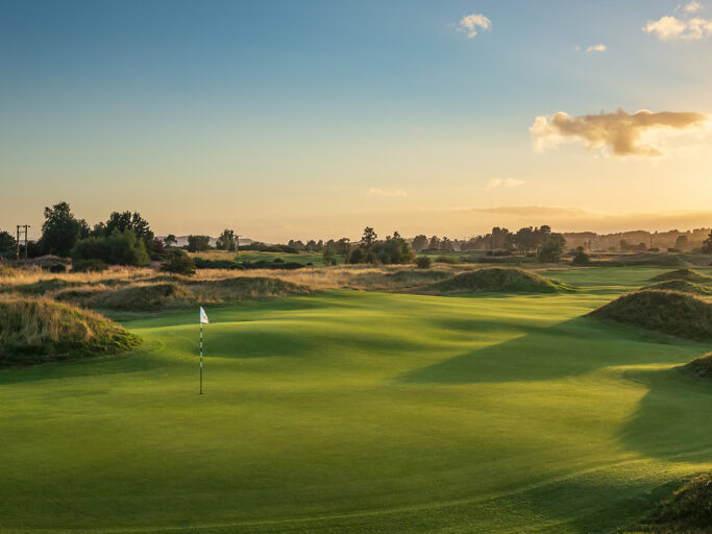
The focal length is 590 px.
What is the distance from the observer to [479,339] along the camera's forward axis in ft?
83.8

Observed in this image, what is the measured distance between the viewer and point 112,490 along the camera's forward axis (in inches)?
304

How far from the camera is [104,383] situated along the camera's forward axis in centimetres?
1503

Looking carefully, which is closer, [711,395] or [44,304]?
[711,395]

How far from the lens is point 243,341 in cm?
2135

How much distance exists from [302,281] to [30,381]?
37777 millimetres

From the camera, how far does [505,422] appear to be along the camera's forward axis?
11.2 meters

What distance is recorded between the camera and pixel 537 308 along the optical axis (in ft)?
133

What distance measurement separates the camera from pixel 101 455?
29.2 ft

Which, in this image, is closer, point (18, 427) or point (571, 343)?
point (18, 427)

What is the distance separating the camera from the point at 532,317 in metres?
32.7

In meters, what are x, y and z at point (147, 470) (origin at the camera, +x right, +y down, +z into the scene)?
(-2.95, 2.89, 8.32)

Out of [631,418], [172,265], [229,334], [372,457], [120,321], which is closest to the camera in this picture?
[372,457]

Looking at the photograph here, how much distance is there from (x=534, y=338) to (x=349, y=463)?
18.4 m

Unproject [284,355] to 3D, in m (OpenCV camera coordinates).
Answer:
(-2.41, 2.96, 19.70)

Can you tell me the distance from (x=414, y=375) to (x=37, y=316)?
41.2 ft

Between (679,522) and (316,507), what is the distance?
4187mm

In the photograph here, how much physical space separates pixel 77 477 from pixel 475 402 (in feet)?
27.3

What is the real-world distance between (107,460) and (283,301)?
31.8 metres

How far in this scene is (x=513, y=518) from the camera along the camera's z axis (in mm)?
7193

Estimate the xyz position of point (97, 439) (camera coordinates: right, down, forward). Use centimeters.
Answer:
(-423, 283, 962)

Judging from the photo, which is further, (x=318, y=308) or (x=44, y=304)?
(x=318, y=308)

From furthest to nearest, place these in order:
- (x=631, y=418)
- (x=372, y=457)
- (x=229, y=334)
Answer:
(x=229, y=334) > (x=631, y=418) > (x=372, y=457)
